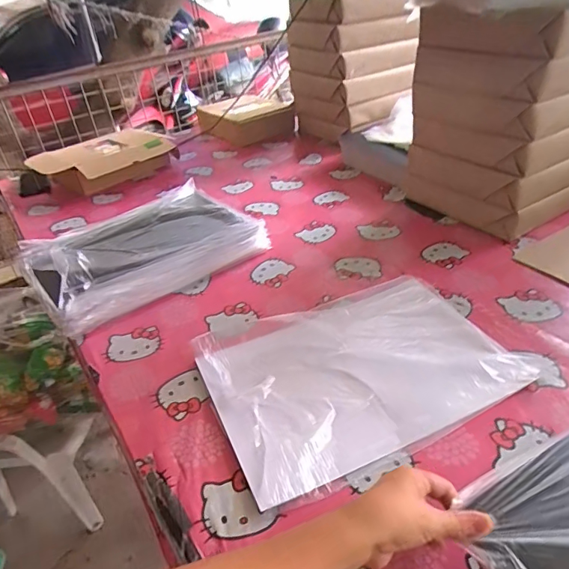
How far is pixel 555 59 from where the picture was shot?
677 millimetres

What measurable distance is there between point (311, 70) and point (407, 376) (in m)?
0.95

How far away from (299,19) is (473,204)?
68.6cm

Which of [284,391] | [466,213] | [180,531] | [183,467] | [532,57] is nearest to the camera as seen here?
[180,531]

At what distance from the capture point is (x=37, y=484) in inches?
56.00

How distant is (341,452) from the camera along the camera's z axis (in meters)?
0.52

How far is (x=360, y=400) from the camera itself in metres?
0.58

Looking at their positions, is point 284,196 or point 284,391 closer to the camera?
point 284,391

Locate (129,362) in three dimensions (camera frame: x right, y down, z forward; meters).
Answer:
(-0.228, 0.115, 0.681)

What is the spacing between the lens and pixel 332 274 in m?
0.82

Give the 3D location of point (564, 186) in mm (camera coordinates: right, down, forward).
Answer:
(524, -185, 866)

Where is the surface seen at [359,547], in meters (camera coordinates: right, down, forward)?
(0.058, 0.203, 0.356)

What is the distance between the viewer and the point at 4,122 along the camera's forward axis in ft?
5.22

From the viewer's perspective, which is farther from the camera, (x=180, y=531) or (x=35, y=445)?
(x=35, y=445)

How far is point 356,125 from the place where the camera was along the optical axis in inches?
48.74

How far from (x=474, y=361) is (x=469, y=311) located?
143mm

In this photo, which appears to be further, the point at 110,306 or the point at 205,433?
the point at 110,306

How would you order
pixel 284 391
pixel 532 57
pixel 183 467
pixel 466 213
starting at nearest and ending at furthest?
1. pixel 183 467
2. pixel 284 391
3. pixel 532 57
4. pixel 466 213

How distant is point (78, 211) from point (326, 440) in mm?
880

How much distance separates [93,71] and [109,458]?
1261 mm

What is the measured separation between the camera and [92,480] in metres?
1.53

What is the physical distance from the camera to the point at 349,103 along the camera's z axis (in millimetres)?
1186

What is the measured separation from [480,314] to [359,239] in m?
0.29
